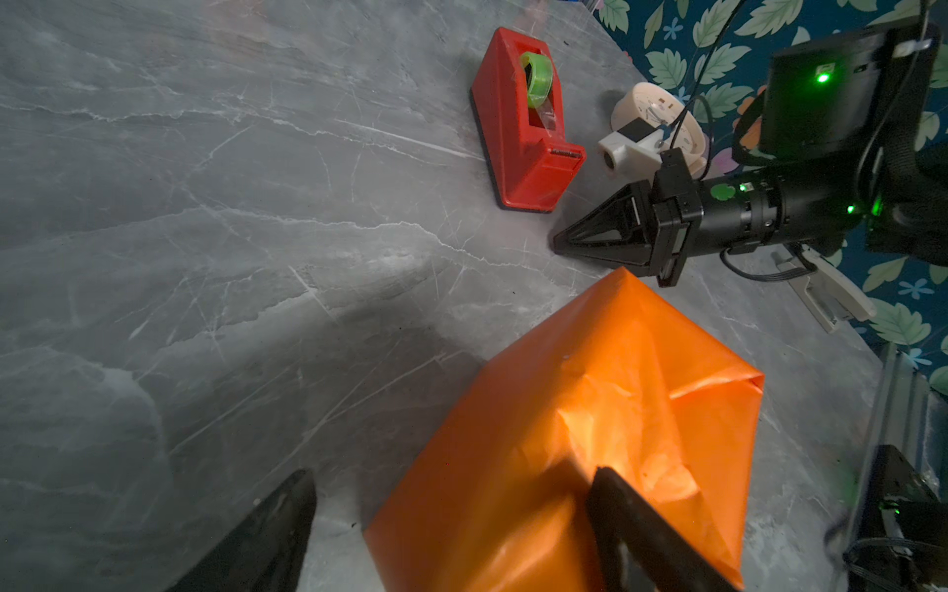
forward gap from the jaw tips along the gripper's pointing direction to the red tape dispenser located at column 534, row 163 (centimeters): 23.1
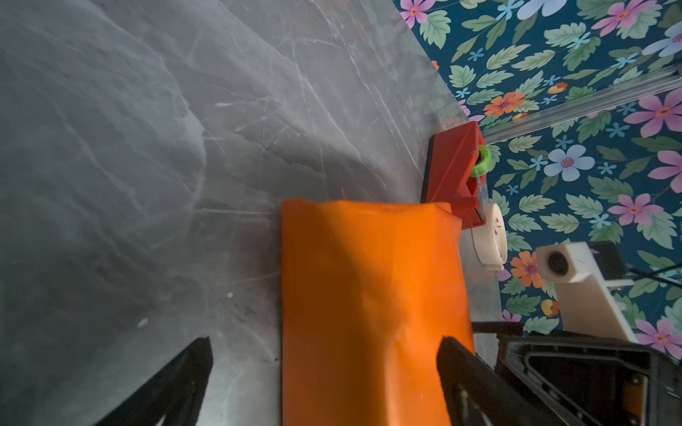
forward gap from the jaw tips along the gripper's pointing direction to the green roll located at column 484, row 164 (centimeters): 26.1
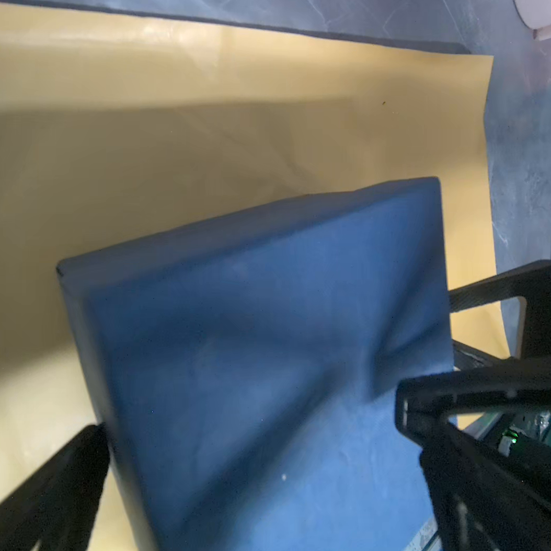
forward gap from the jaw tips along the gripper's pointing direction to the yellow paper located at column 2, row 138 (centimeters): 5.6
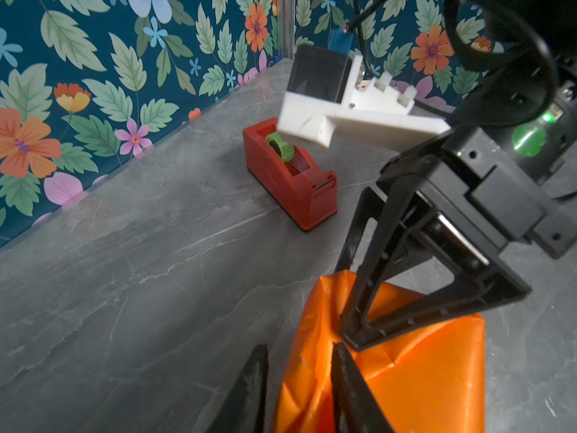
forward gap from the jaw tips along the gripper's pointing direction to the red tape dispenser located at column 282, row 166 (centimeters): 24.3
